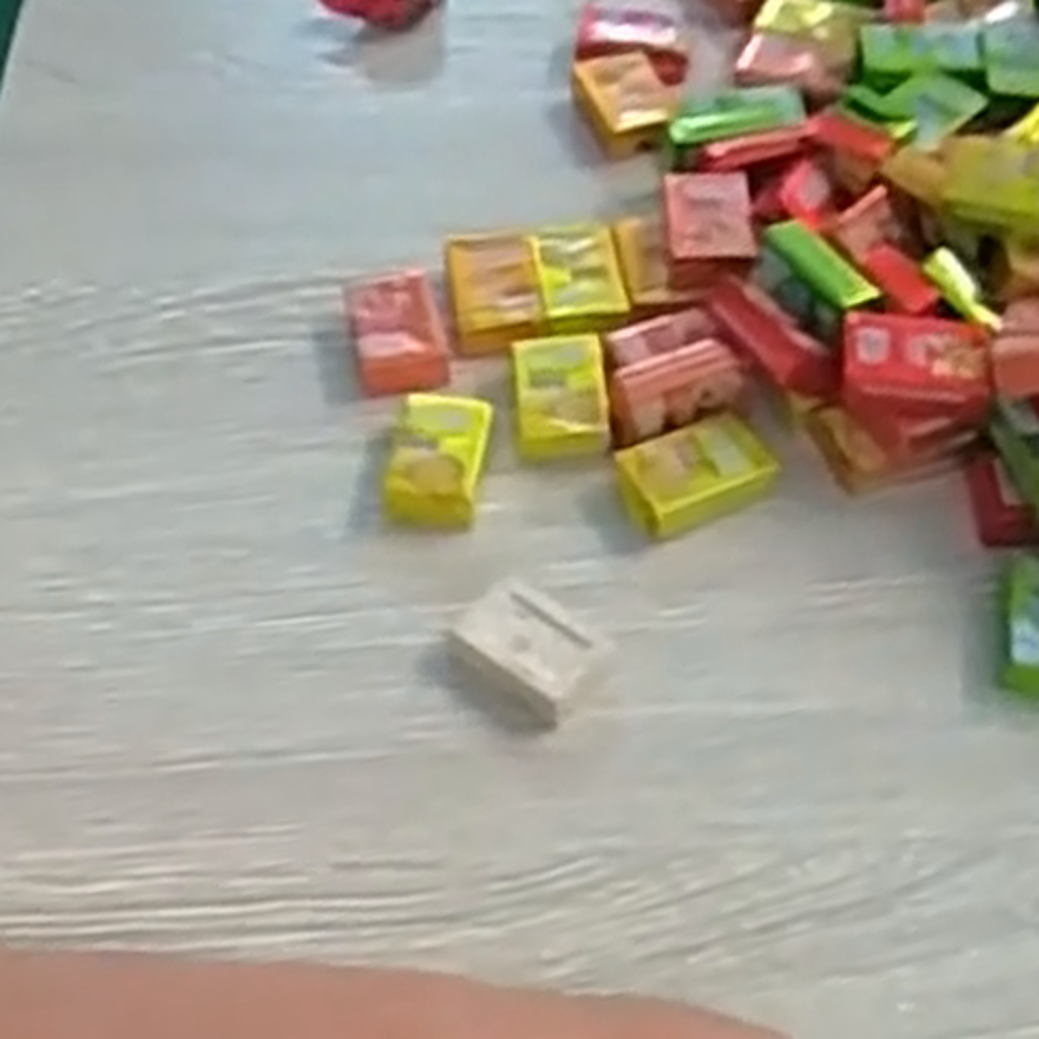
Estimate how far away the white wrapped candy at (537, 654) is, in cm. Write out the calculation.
Opposite edges: (463, 607), (581, 698)
Actual span ≈ 2.5 cm
Span in the image = √((581 − 463)² + (698 − 607)²) = 149 px
Focal length ≈ 1700 px
Distance from the camera = focal length × actual span ÷ span in the image = 1700 × 2.5 ÷ 149 = 28.5 cm
